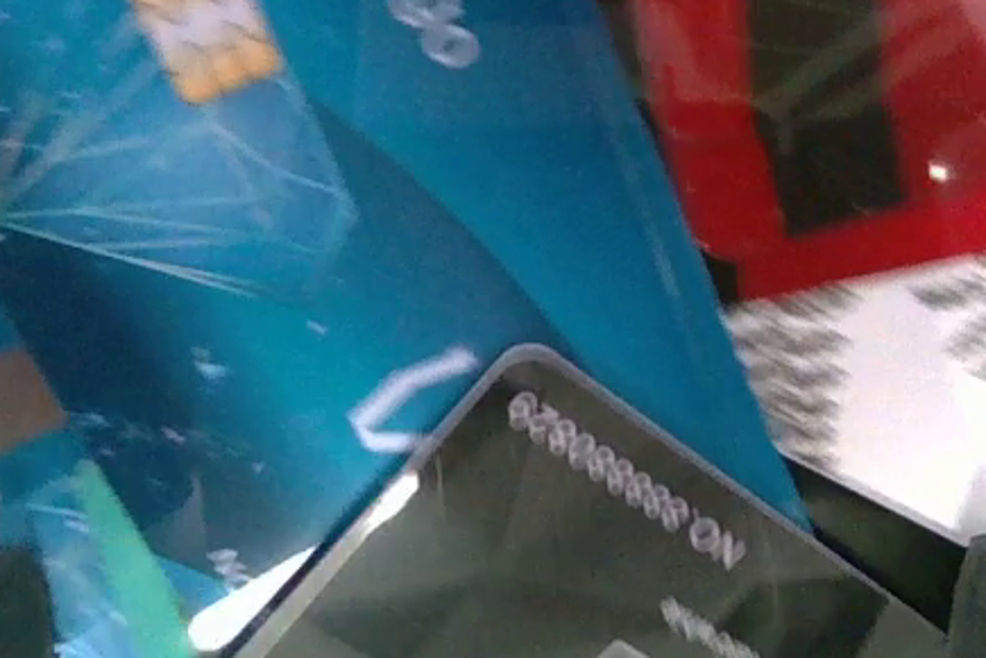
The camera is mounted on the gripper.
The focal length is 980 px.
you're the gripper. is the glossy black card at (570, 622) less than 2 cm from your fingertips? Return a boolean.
true
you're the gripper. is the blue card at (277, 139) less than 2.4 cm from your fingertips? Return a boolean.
false
